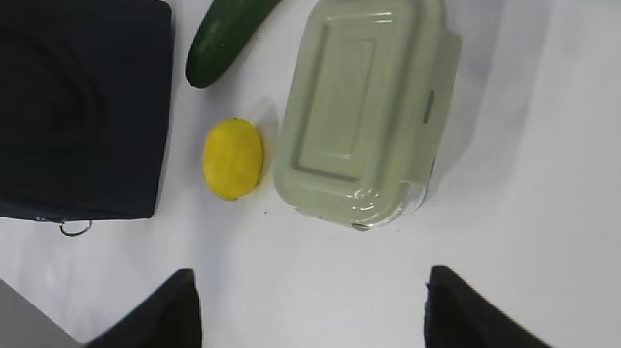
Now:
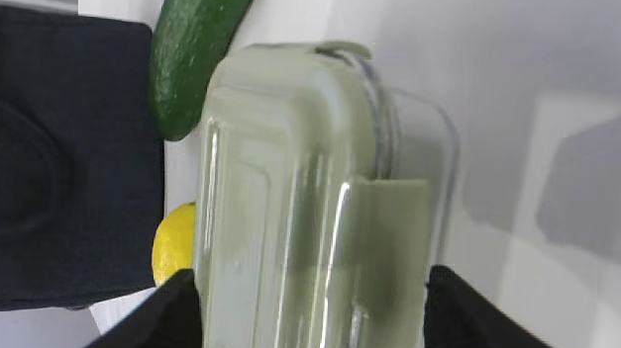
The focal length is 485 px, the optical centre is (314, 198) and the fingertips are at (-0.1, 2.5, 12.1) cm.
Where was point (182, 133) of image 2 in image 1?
[209, 82]
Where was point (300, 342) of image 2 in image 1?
[399, 109]
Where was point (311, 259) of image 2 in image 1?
[410, 68]
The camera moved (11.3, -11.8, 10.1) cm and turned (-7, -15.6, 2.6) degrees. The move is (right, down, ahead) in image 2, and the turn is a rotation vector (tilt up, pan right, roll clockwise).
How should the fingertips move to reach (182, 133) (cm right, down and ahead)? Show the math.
Same point in image 1: (209, 82)
Lens distortion: small
With the camera's turn undone = (209, 82) rotated by (7, 15.6, -2.6) degrees = (335, 22)
Disparity in x = 335 - 182 = 153 px
Pixels from centre = 335 - 314 = 21 px
Depth = (focal length * move right - pixels from centre * move ahead) / disparity = (485 * 11.3 - 21 * 10.1) / 153 = (5480.5 - 212.1) / 153 = 5268.4 / 153 = 34.4 cm
Right of the camera = (x - centre x) * depth / focal length = (182 - 314) * 34.4 / 485 = -9.4 cm
Down from the camera = (y - centre y) * depth / focal length = (133 - 198) * 34.4 / 485 = -4.6 cm
Offset = (right, down, depth) - fingertips = (-9.4, -4.6, 34.4) - (-0.1, 2.5, 12.1) = (-9.3, -7.1, 22.3) cm
Between the fingers? no
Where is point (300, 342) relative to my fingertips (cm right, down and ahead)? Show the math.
Same point in image 1: (399, 109)
Lens distortion: small
With the camera's turn undone = (399, 109) rotated by (7, 15.6, -2.6) degrees = (545, 27)
Disparity in y = 27 - 342 = -315 px
Pixels from centre = 27 - 198 = -171 px
Depth = (focal length * move down - pixels from centre * move ahead) / disparity = (485 * (-11.8) - (-171) * 10.1) / (-315) = (-5723 - (-1727.1)) / (-315) = -3995.9 / (-315) = 12.7 cm
Right of the camera = (x - centre x) * depth / focal length = (300 - 314) * 12.7 / 485 = -0.4 cm
Down from the camera = (y - centre y) * depth / focal length = (342 - 198) * 12.7 / 485 = 3.8 cm
Offset = (right, down, depth) - fingertips = (-0.4, 3.8, 12.7) - (-0.1, 2.5, 12.1) = (-0.3, 1.3, 0.6) cm
Between the fingers? maybe
